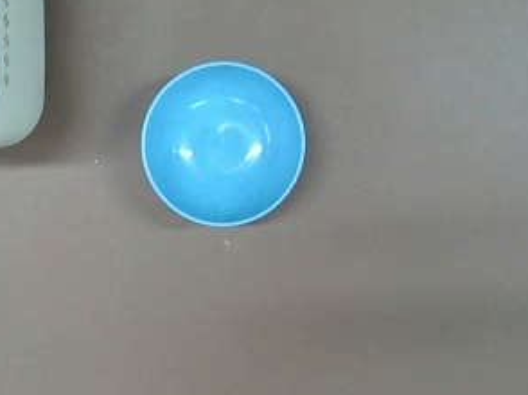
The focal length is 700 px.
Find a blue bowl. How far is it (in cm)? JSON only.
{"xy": [223, 131], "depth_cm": 61.1}
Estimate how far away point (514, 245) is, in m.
0.641
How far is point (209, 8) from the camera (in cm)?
61.6
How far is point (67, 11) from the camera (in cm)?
61.7
